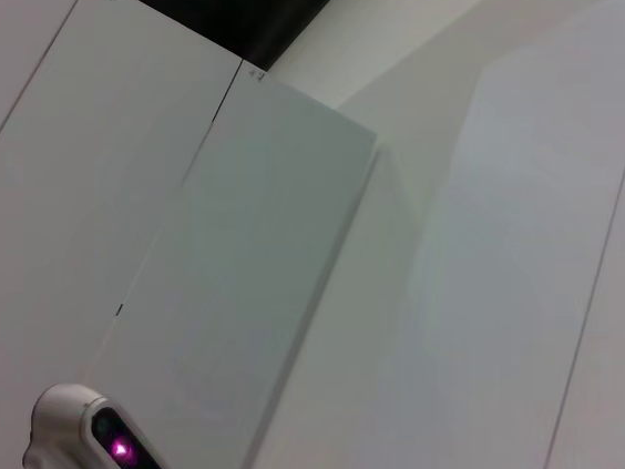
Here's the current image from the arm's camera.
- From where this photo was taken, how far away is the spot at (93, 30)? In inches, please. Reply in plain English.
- Along the camera's viewing axis, the spot at (93, 30) is 46.9 inches out.
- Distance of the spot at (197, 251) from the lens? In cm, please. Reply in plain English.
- Measured from the camera, the spot at (197, 251) is 122.7 centimeters away.
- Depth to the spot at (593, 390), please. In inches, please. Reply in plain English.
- The spot at (593, 390) lies at roughly 24.7 inches from the camera.
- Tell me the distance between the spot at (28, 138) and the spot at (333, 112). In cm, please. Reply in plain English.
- Straight-line distance, the spot at (28, 138) to the spot at (333, 112): 57.0 centimeters.
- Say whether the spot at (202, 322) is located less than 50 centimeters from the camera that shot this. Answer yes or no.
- no
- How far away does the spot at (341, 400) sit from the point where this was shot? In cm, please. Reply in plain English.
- Seen from the camera, the spot at (341, 400) lies at a depth of 103.0 centimeters.
